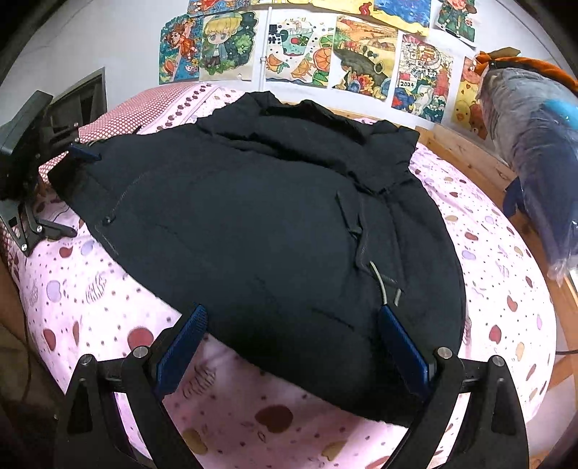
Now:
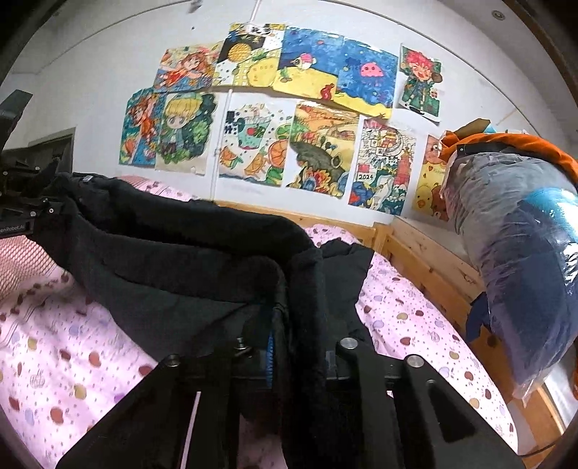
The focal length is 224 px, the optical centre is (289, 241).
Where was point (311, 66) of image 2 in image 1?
out of view
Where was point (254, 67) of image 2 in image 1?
out of view
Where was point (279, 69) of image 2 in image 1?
out of view
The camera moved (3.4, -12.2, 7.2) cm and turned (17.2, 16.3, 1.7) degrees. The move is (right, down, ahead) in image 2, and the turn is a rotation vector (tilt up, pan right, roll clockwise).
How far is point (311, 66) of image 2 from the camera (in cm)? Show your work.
Same point in image 1: out of view, so can't triangulate
Estimated depth ~ 70.0 cm
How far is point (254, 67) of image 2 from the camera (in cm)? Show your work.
Same point in image 1: out of view, so can't triangulate
Estimated depth ~ 67.0 cm
